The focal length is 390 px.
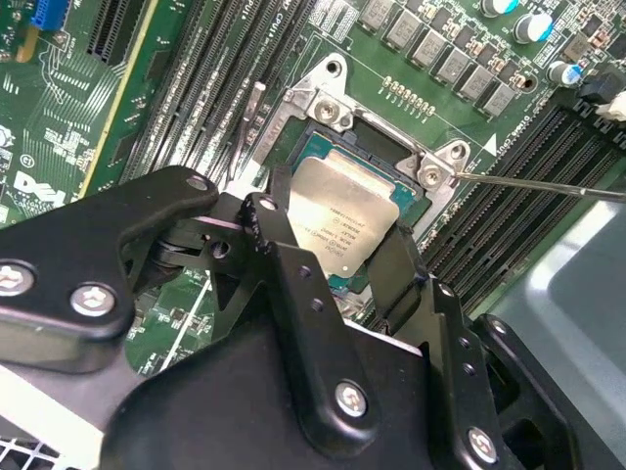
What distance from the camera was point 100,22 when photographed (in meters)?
0.120

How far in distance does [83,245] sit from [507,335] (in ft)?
0.358

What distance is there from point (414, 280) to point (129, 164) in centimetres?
11.2

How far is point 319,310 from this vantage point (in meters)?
0.078

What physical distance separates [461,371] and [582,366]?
0.085 m

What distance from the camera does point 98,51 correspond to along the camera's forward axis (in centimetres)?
12.3

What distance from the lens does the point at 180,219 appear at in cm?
9.5

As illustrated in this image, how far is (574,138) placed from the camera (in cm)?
14.3

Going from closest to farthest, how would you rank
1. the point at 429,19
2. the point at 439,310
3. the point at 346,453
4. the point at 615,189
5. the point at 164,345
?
the point at 346,453 → the point at 439,310 → the point at 429,19 → the point at 615,189 → the point at 164,345

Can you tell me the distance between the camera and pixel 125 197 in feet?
0.278

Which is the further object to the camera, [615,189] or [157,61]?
[615,189]

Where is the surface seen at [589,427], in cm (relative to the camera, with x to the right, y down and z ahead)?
(6.5, 4.5, 8.9)

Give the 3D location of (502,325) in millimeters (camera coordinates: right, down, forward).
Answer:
(57, 27, 114)

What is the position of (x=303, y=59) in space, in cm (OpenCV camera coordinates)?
(-0.3, -6.0, 13.3)

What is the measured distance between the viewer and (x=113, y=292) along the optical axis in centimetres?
6.2

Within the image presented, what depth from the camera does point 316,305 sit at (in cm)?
7.9

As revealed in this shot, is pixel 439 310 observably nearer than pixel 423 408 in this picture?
No

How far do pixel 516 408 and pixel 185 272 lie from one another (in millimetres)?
134

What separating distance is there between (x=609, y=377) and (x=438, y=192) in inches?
3.33

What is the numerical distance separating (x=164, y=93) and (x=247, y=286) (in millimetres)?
82

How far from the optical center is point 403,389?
0.078 m

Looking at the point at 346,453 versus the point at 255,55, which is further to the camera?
the point at 255,55

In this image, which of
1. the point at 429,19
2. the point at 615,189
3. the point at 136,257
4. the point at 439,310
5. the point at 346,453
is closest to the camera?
the point at 346,453
